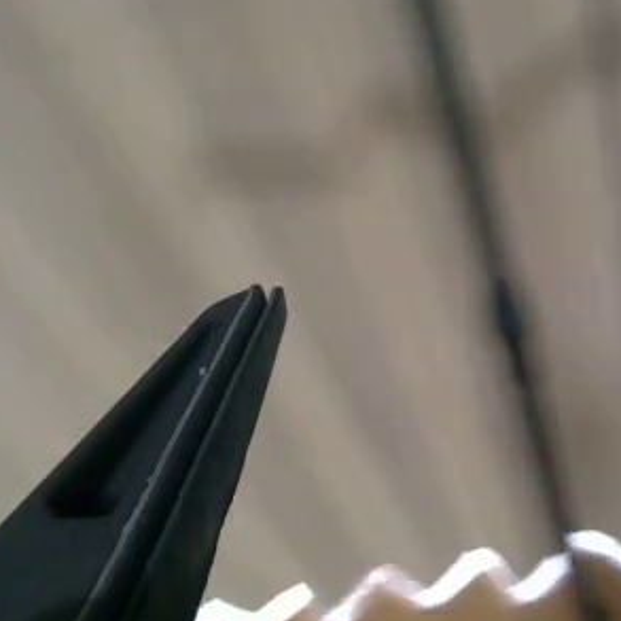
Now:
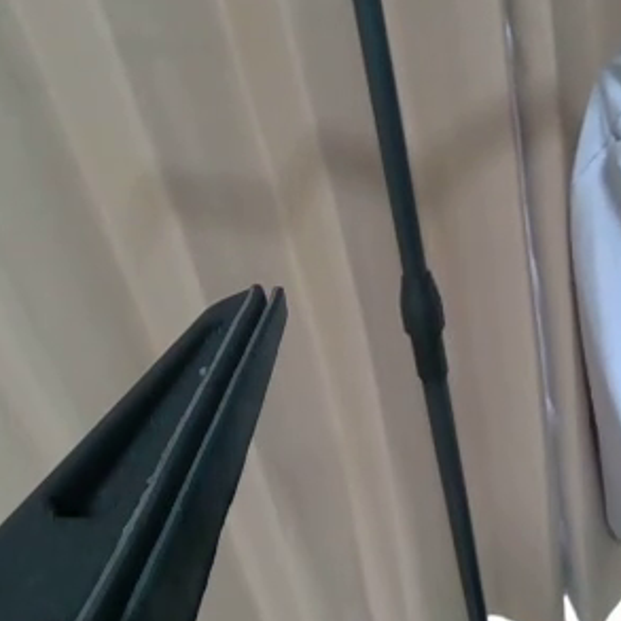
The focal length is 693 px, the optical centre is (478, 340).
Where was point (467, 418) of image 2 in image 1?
[553, 360]
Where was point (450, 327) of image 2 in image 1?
[535, 271]
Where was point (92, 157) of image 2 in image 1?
[129, 130]
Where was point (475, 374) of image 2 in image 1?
[560, 317]
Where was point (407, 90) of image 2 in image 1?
[467, 18]
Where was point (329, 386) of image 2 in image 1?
[407, 339]
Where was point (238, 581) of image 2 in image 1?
[336, 515]
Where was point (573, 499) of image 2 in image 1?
out of view
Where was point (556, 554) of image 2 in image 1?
out of view
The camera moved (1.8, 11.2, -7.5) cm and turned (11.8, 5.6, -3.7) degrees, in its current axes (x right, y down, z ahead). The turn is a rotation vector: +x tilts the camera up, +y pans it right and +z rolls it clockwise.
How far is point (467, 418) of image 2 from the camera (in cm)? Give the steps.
In image 1: (553, 360)
Lens distortion: small
Without the rotation = (553, 360) rotated by (-11.8, -5.6, 3.7) degrees = (480, 508)
Shift in y = 508 - 418 = 90 px
Pixels from centre = 508 - 340 = 168 px
Depth = (focal length * move down - pixels from centre * move ahead) / shift = (693 * 11.2 - 168 * (-7.5)) / 90 = (7761.6 - (-1260)) / 90 = 9021.6 / 90 = 100.2 cm
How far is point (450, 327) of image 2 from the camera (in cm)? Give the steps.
In image 1: (535, 271)
Lens distortion: small
Without the rotation = (535, 271) rotated by (-11.8, -5.6, 3.7) degrees = (467, 416)
Shift in y = 416 - 327 = 89 px
Pixels from centre = 416 - 340 = 76 px
Depth = (focal length * move down - pixels from centre * move ahead) / shift = (693 * 11.2 - 76 * (-7.5)) / 89 = (7761.6 - (-570)) / 89 = 8331.6 / 89 = 93.6 cm
